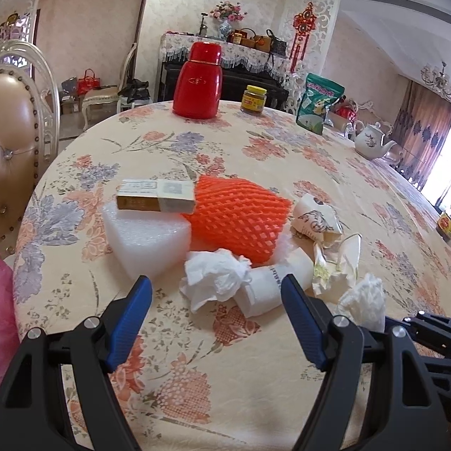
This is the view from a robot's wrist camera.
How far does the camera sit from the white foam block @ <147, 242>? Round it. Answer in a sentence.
It's roughly 17 centimetres from the lens.

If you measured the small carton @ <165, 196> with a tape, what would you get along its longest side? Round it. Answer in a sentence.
It's 7 centimetres long.

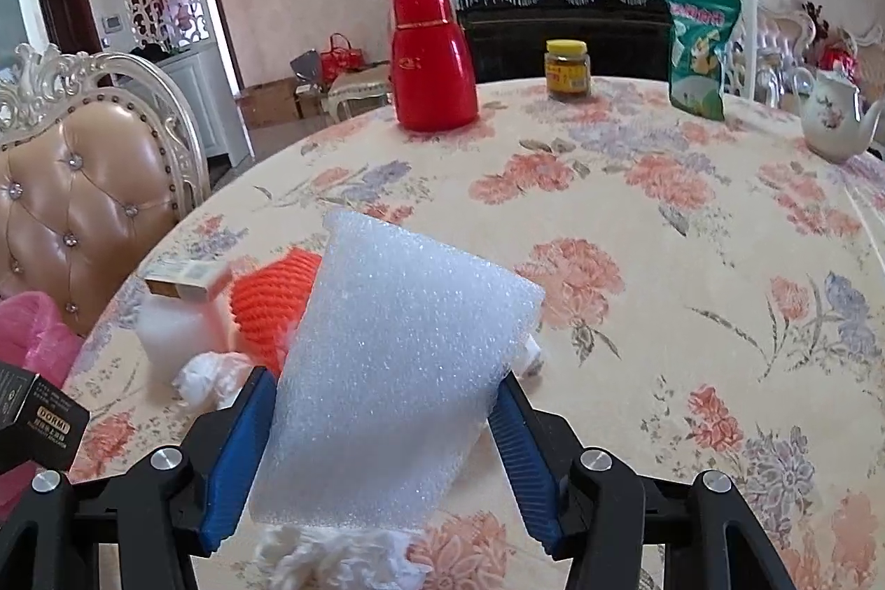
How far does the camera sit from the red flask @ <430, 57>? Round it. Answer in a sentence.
It's roughly 59 centimetres from the lens.

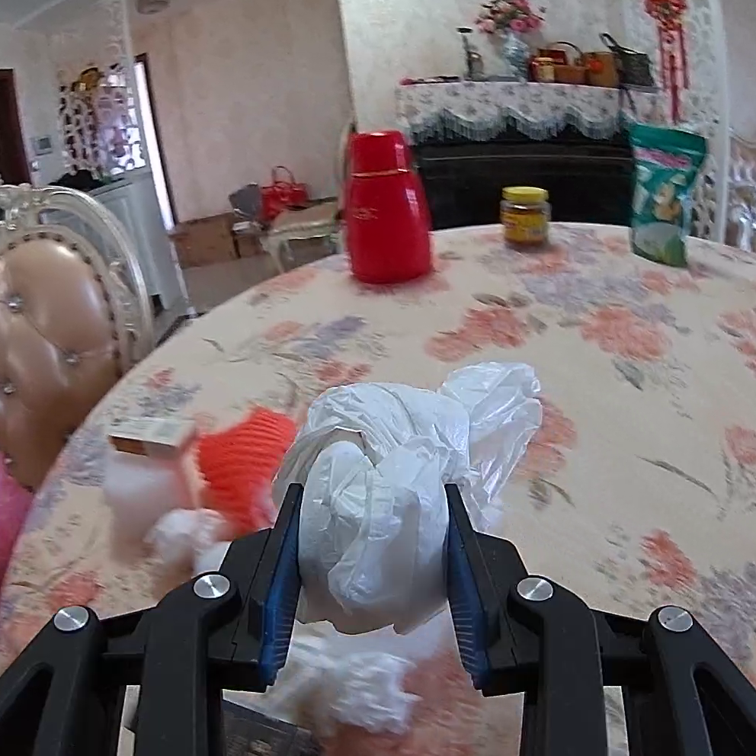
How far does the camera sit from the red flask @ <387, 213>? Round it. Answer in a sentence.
It's roughly 67 centimetres from the lens.

